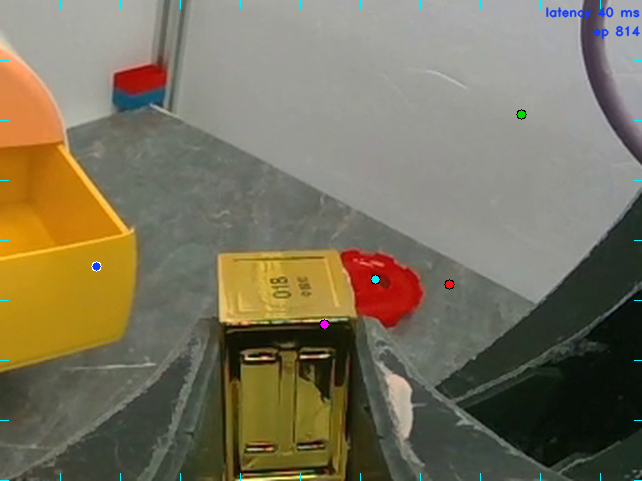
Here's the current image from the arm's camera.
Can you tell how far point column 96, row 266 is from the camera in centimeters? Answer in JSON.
{"estimate_cm": 43.4}

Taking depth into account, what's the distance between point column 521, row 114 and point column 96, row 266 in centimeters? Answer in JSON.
{"estimate_cm": 48.6}

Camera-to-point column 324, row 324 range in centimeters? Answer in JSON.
{"estimate_cm": 12.8}

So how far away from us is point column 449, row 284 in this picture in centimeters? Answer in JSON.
{"estimate_cm": 79.4}

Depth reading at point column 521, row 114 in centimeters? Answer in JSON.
{"estimate_cm": 77.2}

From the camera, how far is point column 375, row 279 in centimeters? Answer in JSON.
{"estimate_cm": 73.9}

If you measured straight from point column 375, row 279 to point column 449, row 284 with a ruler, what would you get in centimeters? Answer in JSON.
{"estimate_cm": 9.6}

